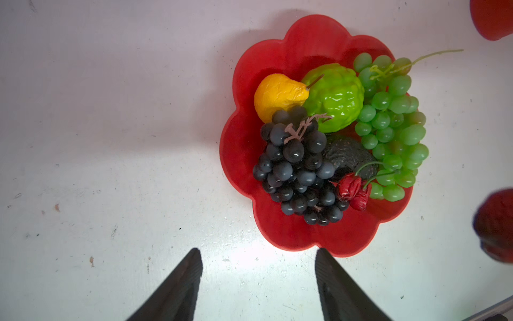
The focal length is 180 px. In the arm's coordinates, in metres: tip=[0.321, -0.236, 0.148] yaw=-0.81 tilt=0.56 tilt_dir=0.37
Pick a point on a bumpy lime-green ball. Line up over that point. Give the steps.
Bumpy lime-green ball: pixel (335, 98)
Where the gripper would land: (230, 206)
Offset right in the picture: about 0.100 m
Offset up in the picture: about 0.112 m
Picture right, in the arm's axes = (cos(yaw), sin(yaw)) = (cos(-0.81), sin(-0.81)) = (0.689, -0.724)
Picture up, in the arm's axes = (-sin(yaw), cos(yaw)) = (0.724, 0.689)
Move = offset right * picture right + offset up * picture up = 0.100 * (0.689, -0.724) + 0.112 * (0.724, 0.689) = (0.150, 0.005) m
Goal = tip + move = (0.321, -0.236) + (0.150, 0.005) = (0.471, -0.231) m
Distance to move = sqrt(0.150^2 + 0.005^2) = 0.150 m
Lined up already (within 0.02 m)? 0.150 >= 0.02, so no
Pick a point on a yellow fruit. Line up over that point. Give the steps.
Yellow fruit: pixel (280, 92)
Where the gripper would land: (230, 206)
Offset right in the picture: about 0.043 m
Offset up in the picture: about 0.116 m
Picture right, in the arm's axes = (cos(yaw), sin(yaw)) = (cos(-0.81), sin(-0.81)) = (0.689, -0.724)
Picture up, in the arm's axes = (-sin(yaw), cos(yaw)) = (0.724, 0.689)
Move = offset right * picture right + offset up * picture up = 0.043 * (0.689, -0.724) + 0.116 * (0.724, 0.689) = (0.114, 0.049) m
Goal = tip + move = (0.321, -0.236) + (0.114, 0.049) = (0.435, -0.187) m
Distance to move = sqrt(0.114^2 + 0.049^2) = 0.124 m
Lined up already (within 0.02 m)? 0.124 >= 0.02, so no
